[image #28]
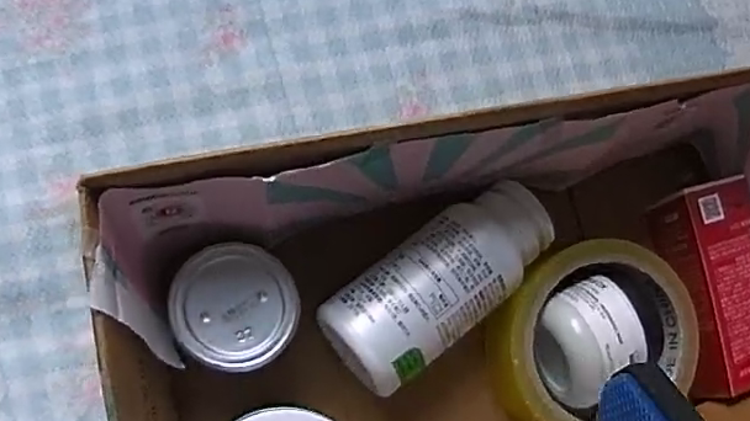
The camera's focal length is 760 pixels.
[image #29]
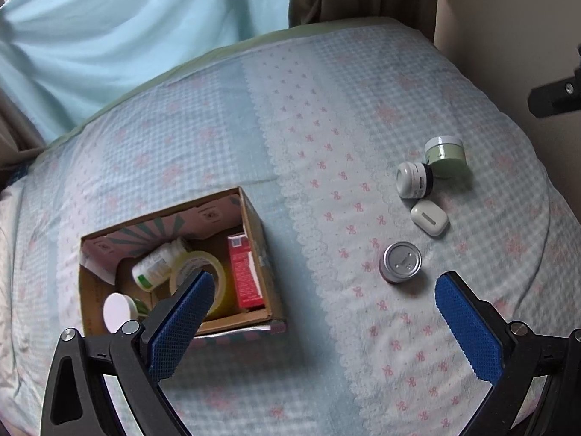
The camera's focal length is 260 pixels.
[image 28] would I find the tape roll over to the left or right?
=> right
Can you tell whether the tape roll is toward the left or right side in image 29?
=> left
